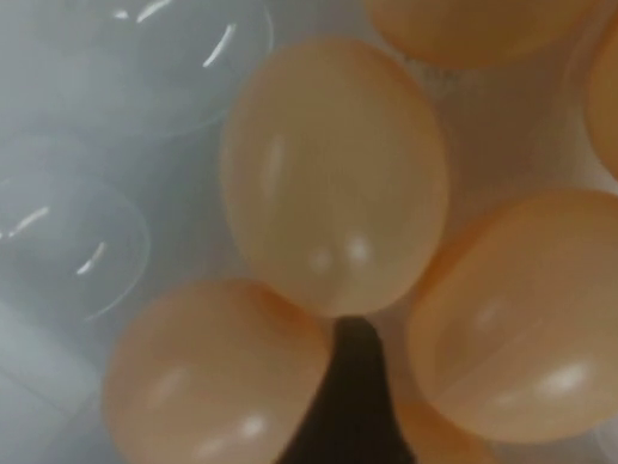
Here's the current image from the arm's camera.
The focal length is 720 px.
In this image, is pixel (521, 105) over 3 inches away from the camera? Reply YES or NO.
YES
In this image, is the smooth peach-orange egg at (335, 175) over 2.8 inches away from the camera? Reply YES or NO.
YES
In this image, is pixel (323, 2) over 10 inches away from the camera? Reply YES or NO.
NO
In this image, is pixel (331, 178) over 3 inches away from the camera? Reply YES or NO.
YES
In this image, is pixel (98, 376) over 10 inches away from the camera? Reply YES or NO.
NO
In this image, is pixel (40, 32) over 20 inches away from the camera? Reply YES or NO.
NO
